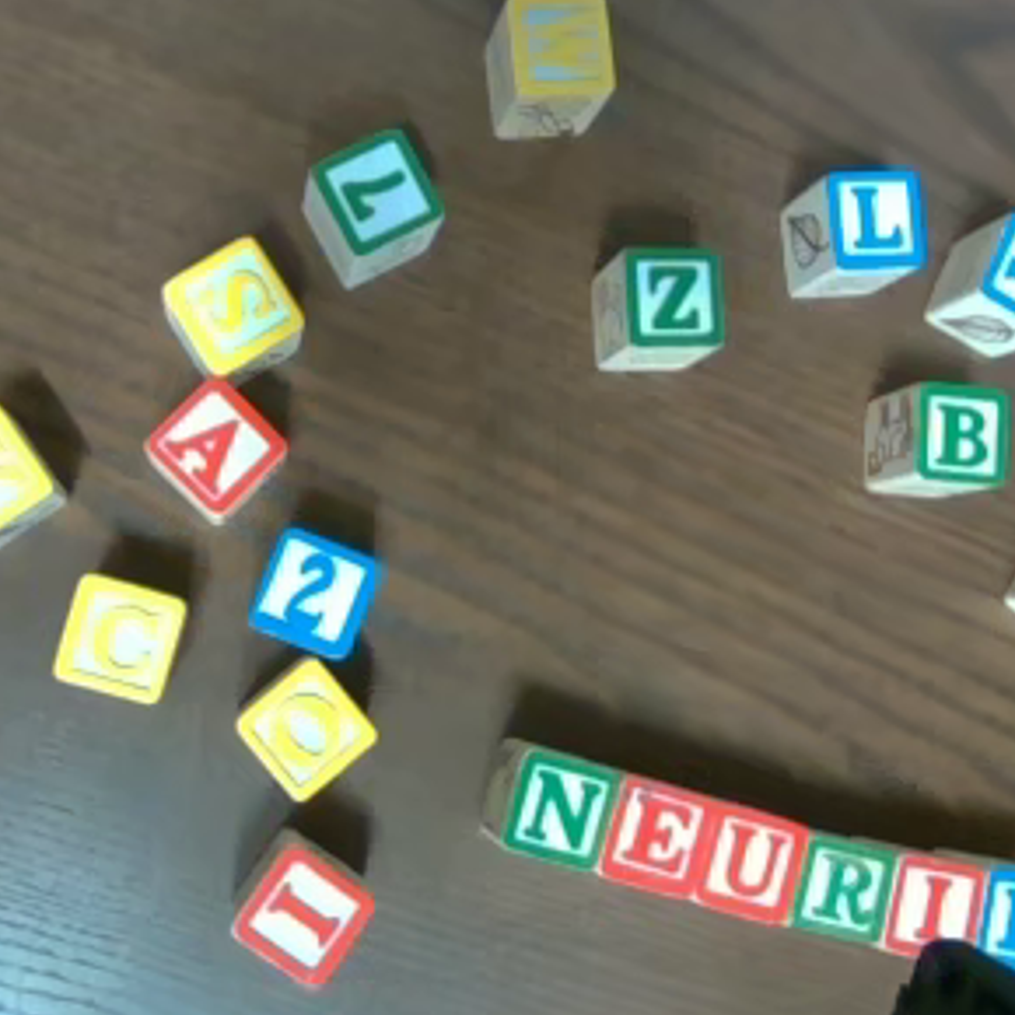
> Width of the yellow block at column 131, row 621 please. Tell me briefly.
About 2.9 centimetres across.
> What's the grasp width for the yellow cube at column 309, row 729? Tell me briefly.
3.0 centimetres, roughly.
